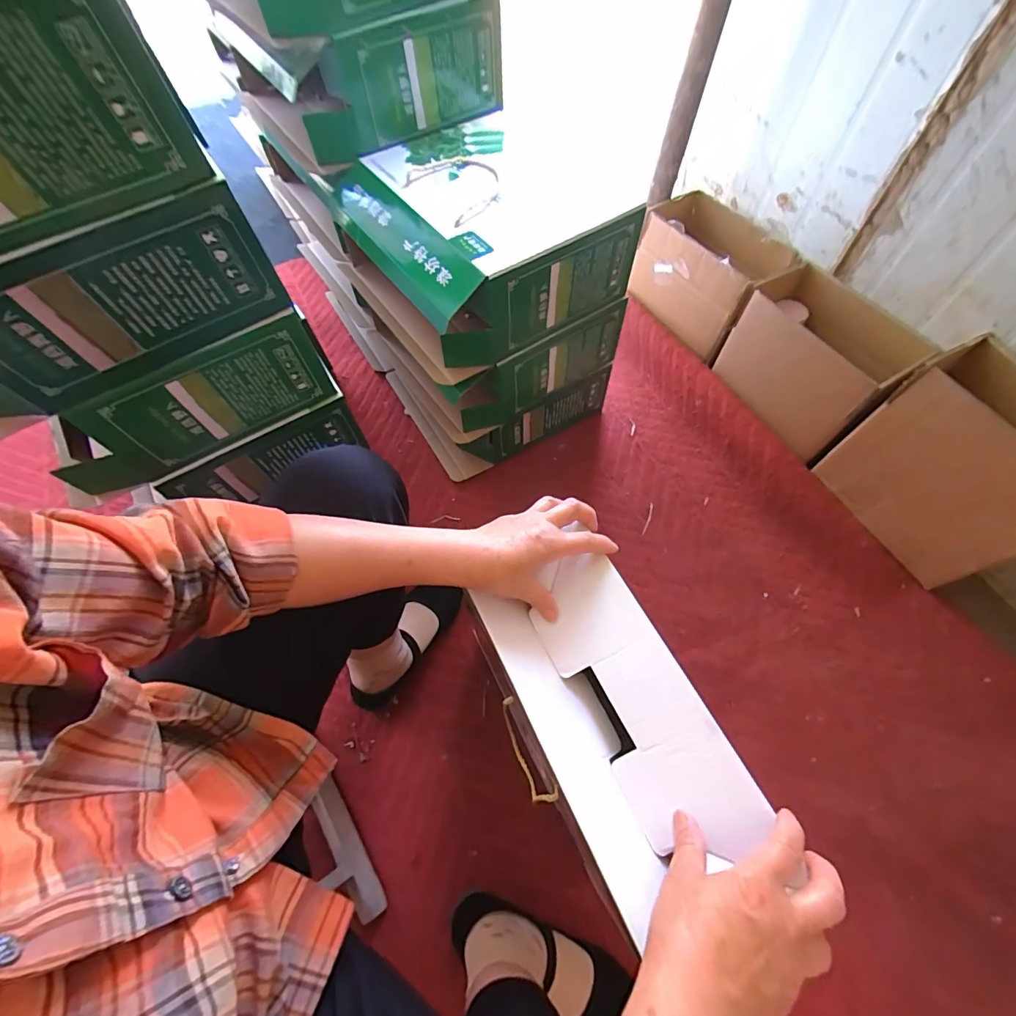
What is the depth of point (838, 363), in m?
0.738
